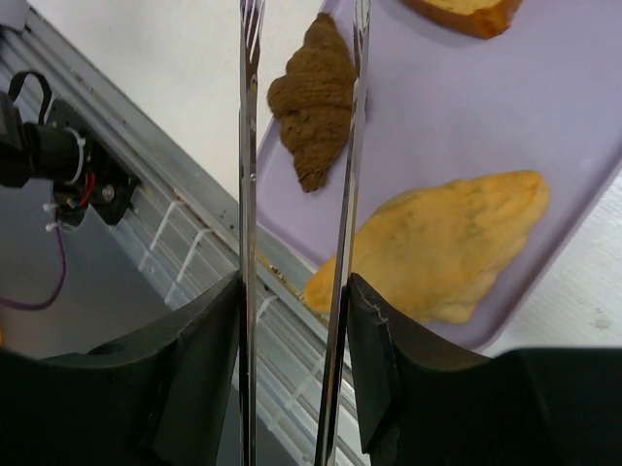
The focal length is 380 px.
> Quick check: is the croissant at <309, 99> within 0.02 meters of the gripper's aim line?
Yes.
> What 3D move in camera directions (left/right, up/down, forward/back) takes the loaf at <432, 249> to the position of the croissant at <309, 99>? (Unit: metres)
Left: 0.067 meters, up: 0.097 meters, forward: 0.043 meters.
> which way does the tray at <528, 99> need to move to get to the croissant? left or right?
Left.
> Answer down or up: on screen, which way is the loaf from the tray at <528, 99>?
Down.
